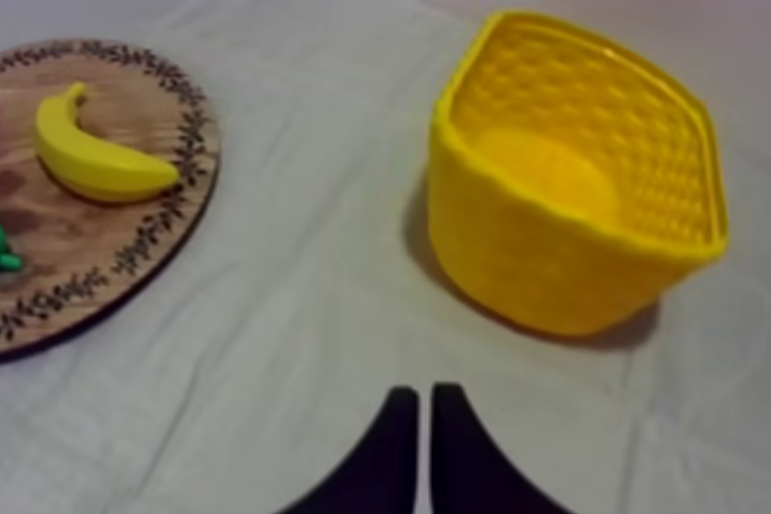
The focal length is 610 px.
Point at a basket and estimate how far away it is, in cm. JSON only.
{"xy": [563, 265], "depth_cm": 31.1}
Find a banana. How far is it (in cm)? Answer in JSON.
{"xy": [95, 154], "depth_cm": 31.2}
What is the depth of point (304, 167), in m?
0.40
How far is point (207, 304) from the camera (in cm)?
31.9
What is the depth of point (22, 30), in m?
0.42
